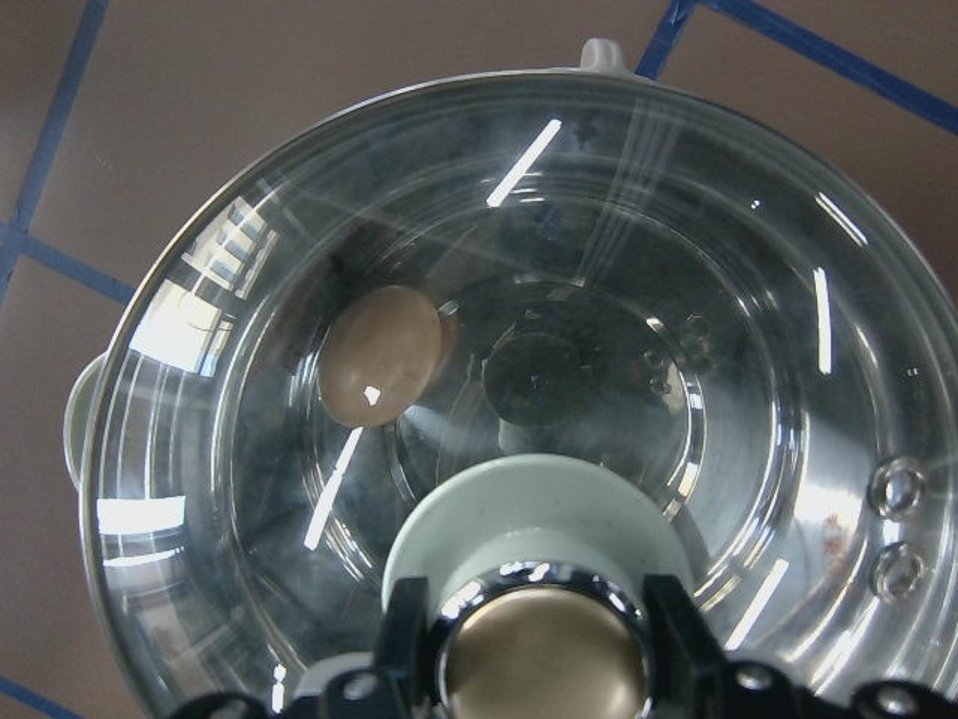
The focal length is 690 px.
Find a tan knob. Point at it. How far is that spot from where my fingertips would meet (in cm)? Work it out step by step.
Where the fingertips would meet: at (534, 615), depth ≈ 16.0 cm
Tan knob: at (545, 655), depth ≈ 13.1 cm
Forward = object depth - fingertip depth = 13.1 - 16.0 = -2.9 cm
Right of the fingertips ≈ 0.0 cm
Down from the fingertips ≈ -0.3 cm
Distance = √(forward² + right² + down²) = √((-2.9)² + 0.0² + (-0.3)²) = 2.9 cm
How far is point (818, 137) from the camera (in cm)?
30.2
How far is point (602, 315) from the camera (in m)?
0.264
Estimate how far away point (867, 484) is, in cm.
20.8
